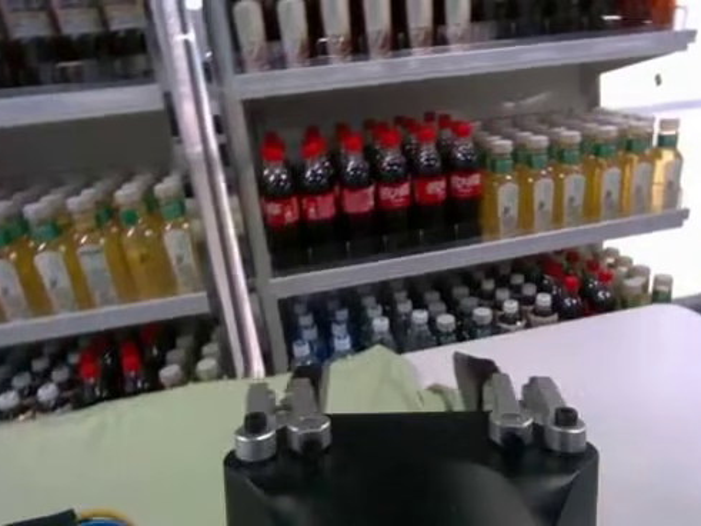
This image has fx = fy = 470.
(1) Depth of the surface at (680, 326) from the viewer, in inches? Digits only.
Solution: 16.3
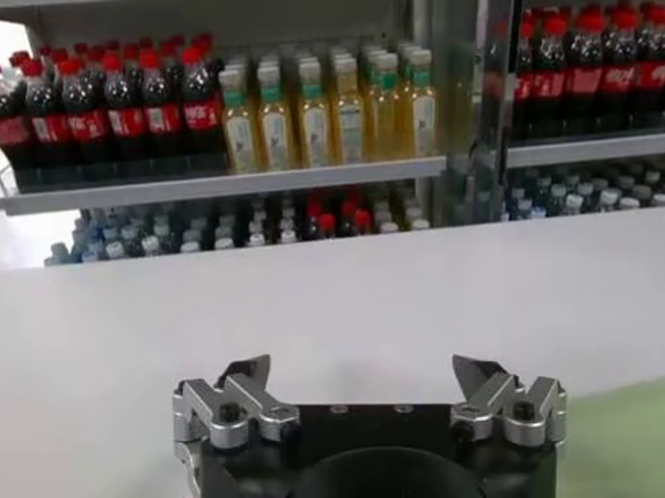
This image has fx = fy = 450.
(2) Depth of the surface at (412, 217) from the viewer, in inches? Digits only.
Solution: 40.0
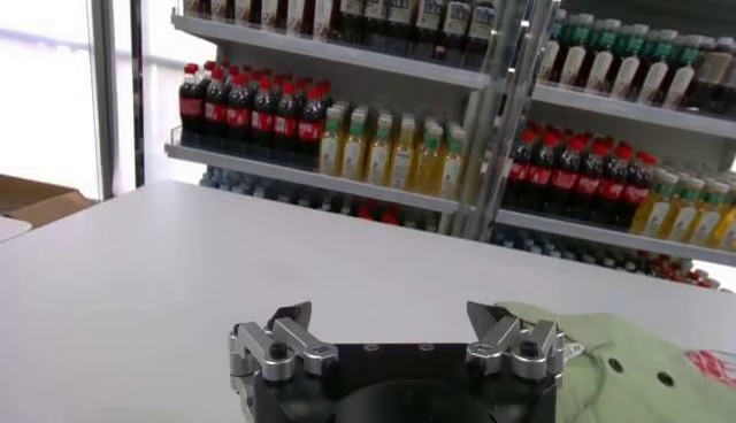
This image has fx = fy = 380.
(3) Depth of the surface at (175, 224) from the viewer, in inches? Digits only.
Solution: 20.4
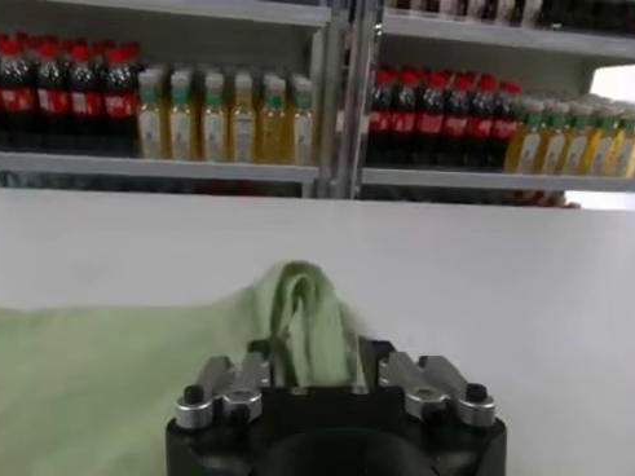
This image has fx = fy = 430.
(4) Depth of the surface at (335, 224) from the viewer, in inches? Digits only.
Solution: 20.8
